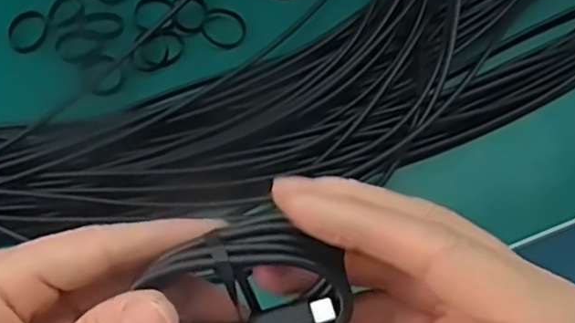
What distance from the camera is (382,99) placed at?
0.36 metres

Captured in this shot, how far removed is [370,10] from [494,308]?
251 mm

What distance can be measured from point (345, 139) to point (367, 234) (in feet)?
0.57

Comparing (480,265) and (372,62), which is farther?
(372,62)

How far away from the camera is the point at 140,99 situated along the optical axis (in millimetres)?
354

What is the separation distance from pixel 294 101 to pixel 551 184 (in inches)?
6.26

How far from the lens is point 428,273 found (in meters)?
0.18

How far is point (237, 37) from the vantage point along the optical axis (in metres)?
0.39

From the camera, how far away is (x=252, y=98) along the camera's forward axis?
0.36m

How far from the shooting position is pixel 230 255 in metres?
0.20

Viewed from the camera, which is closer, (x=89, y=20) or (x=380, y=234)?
(x=380, y=234)

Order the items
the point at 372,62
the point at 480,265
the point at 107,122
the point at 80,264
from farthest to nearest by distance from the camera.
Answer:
the point at 372,62 → the point at 107,122 → the point at 80,264 → the point at 480,265

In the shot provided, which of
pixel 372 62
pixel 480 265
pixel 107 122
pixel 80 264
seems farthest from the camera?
pixel 372 62

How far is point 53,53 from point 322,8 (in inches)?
6.46

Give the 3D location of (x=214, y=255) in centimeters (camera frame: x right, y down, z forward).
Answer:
(-2.3, 3.0, 19.8)

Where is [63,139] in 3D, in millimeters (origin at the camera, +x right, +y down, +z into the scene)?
(-119, -12, 324)

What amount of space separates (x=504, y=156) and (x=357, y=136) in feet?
0.36

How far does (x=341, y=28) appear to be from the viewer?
1.263ft

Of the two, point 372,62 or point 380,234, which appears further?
point 372,62

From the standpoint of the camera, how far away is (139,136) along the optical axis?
0.34m

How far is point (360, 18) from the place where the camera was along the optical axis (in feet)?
1.27

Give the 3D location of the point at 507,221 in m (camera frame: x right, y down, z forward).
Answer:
(0.122, 0.034, 0.368)

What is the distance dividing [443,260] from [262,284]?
64 mm
